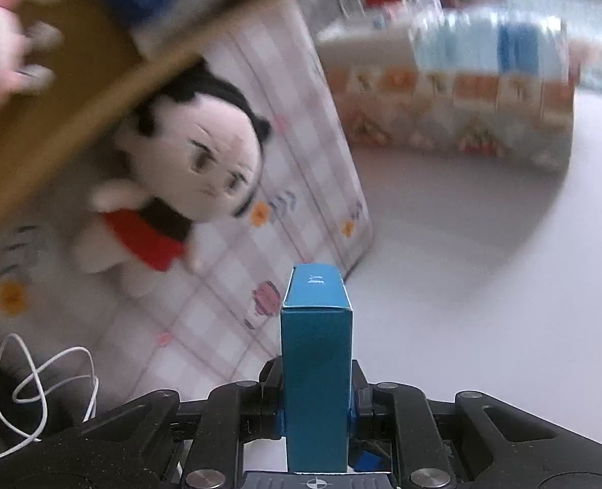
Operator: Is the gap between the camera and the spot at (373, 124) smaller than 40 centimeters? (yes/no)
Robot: no
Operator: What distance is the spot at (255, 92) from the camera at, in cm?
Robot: roughly 45.2 centimeters
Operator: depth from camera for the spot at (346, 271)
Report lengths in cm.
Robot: roughly 70.2 centimeters
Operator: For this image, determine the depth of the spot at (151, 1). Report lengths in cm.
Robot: roughly 28.2 centimeters
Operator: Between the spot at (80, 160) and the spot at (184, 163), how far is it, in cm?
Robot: roughly 11.4 centimeters
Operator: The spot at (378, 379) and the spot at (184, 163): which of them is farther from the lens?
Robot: the spot at (378, 379)
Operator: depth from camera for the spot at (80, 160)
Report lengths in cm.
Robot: roughly 30.9 centimeters
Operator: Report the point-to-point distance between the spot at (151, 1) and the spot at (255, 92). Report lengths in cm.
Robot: roughly 19.1 centimeters
